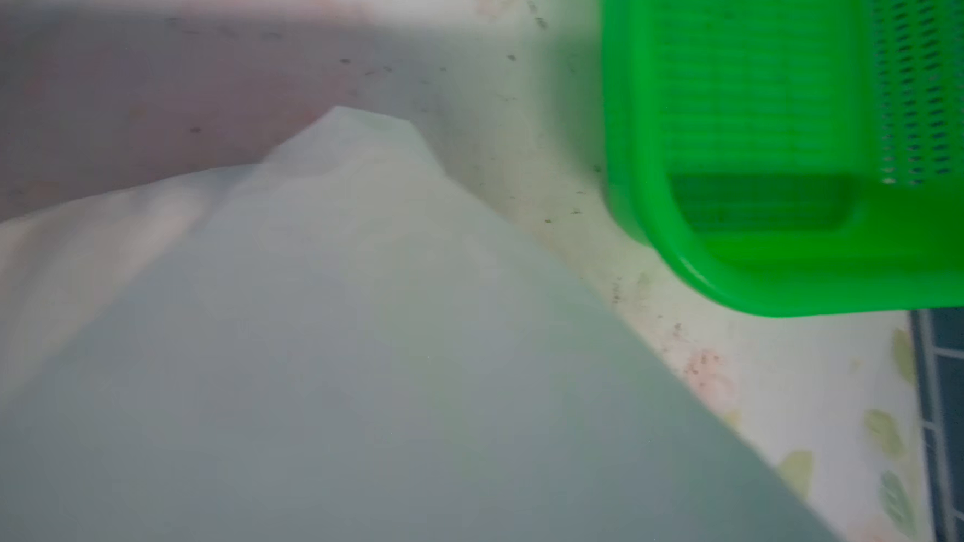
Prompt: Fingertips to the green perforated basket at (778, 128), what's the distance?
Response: 30.4 cm.

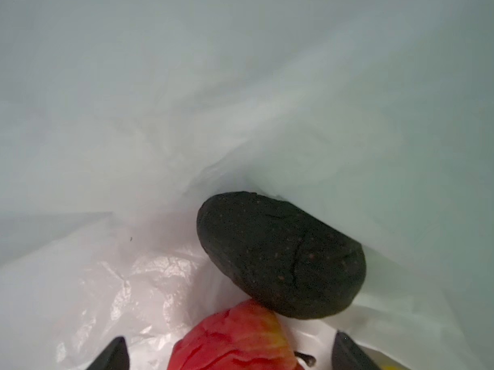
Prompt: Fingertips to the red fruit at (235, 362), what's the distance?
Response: 3.9 cm.

